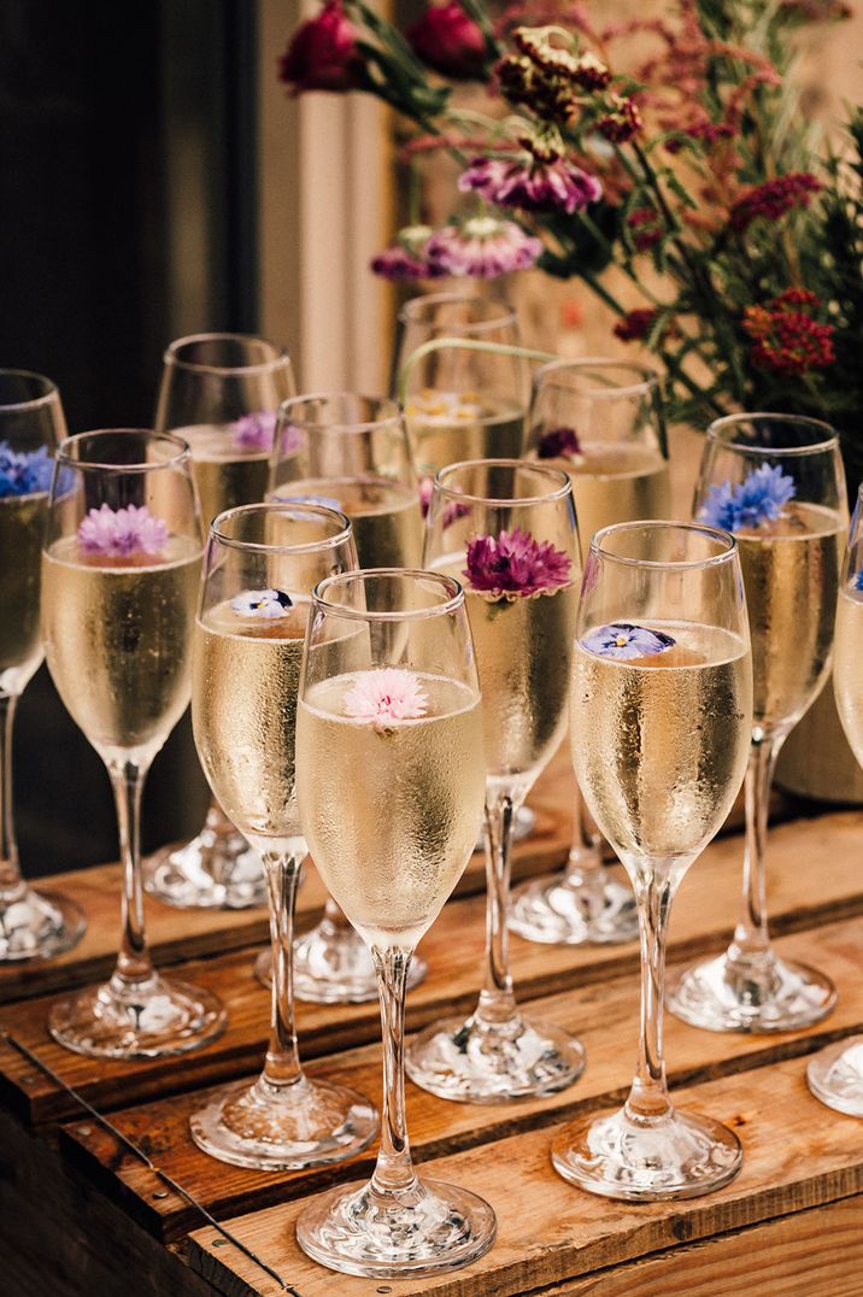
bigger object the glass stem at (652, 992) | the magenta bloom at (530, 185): the glass stem
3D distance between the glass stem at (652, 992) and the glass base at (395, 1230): 124 millimeters
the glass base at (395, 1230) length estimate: 65 millimeters
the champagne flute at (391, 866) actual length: 224 millimeters
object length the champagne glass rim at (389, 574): 48 millimeters
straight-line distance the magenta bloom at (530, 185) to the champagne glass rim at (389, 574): 330 millimeters
